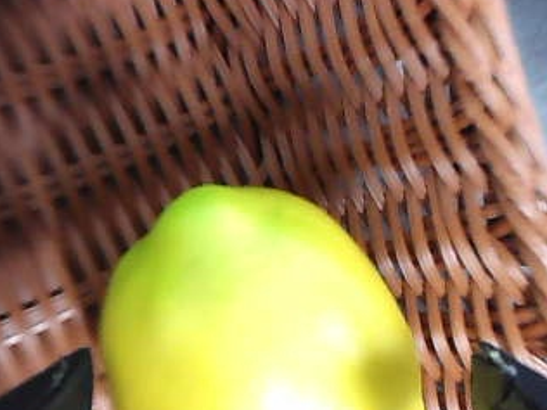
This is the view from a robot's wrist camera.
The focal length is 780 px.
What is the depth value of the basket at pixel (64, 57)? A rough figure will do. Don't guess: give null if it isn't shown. 16cm
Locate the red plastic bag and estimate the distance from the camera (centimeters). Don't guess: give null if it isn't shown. null
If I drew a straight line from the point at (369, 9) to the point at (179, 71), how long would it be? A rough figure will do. 5cm
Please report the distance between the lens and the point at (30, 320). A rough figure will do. 16cm
